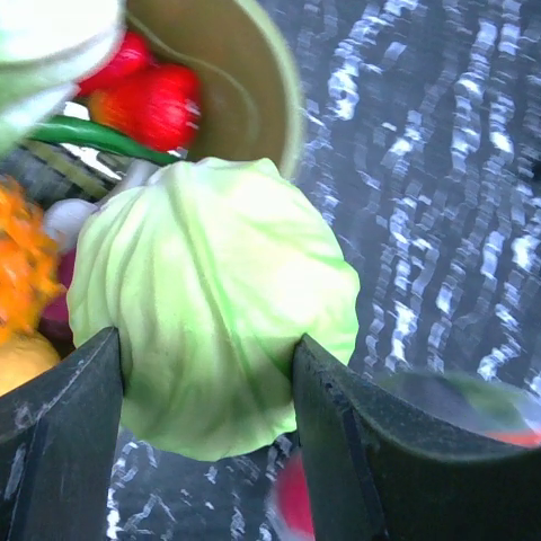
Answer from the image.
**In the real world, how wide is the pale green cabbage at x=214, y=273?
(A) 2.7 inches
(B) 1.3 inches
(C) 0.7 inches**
(A) 2.7 inches

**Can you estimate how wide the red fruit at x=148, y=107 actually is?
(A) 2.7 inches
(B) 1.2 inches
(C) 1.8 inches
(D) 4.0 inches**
(C) 1.8 inches

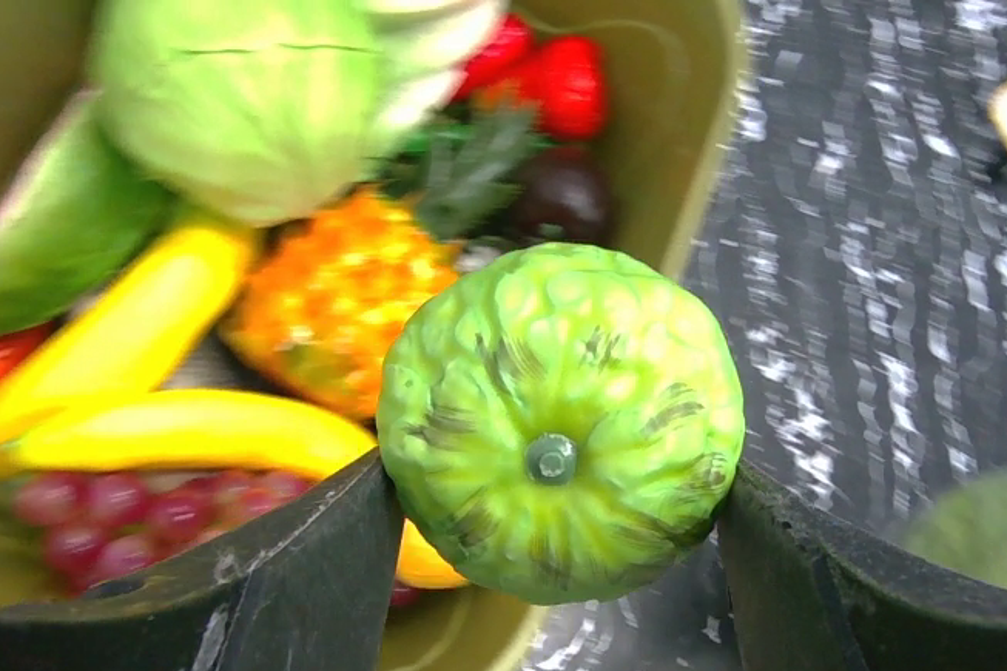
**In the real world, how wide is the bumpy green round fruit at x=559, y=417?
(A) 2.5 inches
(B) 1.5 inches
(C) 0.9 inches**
(A) 2.5 inches

